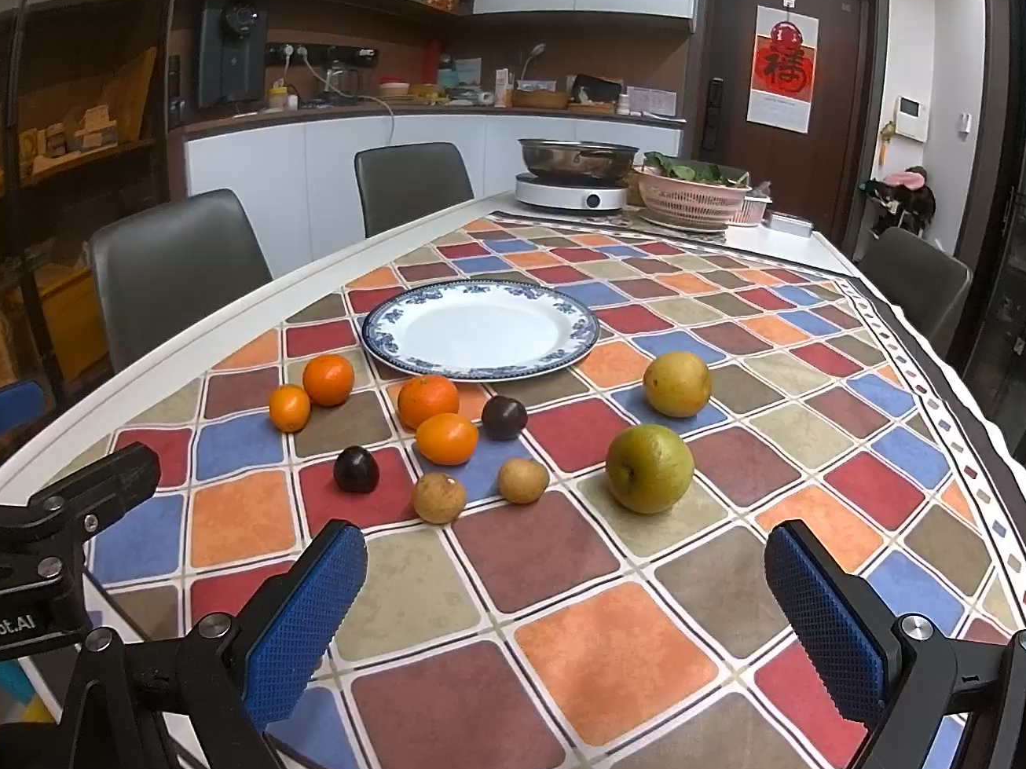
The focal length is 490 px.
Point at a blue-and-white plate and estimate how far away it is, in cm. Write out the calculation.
Location: (464, 329)
Edge pixels: (363, 325), (597, 334)
Apparent size = sqrt((597 - 363)^2 + (334 - 325)^2) = 234 px
Physical size: about 21.5 cm
Distance from the camera = focal length * physical size / apparent size = 490 * 21.5 / 234 = 45.0 cm
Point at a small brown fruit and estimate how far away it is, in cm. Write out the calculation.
Location: (438, 496)
Edge pixels: (414, 487), (461, 510)
Apparent size = sqrt((461 - 414)^2 + (510 - 487)^2) = 52 px
Physical size: about 2.7 cm
Distance from the camera = focal length * physical size / apparent size = 490 * 2.7 / 52 = 25.4 cm
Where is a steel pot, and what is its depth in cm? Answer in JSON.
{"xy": [604, 162], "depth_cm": 89.7}
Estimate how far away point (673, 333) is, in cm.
48.0
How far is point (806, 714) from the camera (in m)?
0.155
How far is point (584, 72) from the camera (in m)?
2.042
